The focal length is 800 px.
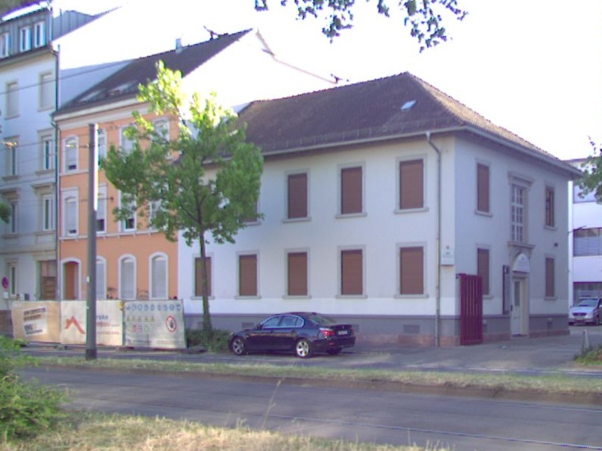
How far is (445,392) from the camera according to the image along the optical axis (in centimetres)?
1390

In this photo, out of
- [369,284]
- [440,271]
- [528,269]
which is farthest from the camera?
[528,269]

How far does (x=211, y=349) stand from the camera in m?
29.5

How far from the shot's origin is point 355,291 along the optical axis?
31.9 m

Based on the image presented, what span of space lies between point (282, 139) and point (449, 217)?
9.38 meters

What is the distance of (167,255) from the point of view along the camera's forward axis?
3899cm

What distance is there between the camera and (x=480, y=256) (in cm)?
3084

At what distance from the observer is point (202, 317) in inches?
1220

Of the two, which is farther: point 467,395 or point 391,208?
point 391,208

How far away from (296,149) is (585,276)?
30.8 meters

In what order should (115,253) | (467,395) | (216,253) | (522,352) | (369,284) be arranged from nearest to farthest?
(467,395) < (522,352) < (369,284) < (216,253) < (115,253)

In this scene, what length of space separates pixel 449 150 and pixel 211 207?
359 inches

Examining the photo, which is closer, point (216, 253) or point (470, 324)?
point (470, 324)

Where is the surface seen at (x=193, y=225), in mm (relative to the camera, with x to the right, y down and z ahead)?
(-4205, 22, 32410)

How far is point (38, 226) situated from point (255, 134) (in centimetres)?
1497

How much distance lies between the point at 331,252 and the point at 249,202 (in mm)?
5040

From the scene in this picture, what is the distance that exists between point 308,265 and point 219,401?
1996 centimetres

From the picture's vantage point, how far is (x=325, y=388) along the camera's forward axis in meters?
15.5

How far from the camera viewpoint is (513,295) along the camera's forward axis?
110 feet

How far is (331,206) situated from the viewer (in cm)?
3287

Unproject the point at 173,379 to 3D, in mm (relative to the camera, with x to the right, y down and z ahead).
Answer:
(-2876, 3406, 18313)

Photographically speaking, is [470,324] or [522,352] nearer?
[522,352]

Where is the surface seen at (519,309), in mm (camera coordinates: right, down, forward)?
(9523, 3566, 34067)
